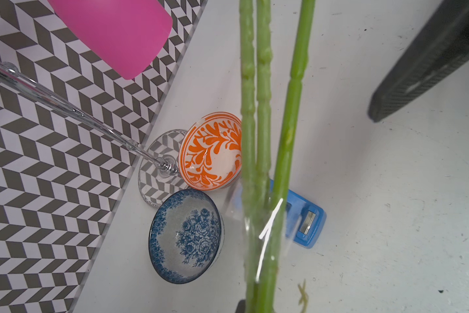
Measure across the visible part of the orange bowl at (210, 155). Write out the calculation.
Physical size: about 11.0 cm
Opposite edges: (209, 114), (209, 190)
Size in pixels = 190 - 114 = 76 px
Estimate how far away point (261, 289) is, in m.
0.06
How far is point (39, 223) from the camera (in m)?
0.38
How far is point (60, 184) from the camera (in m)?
0.39
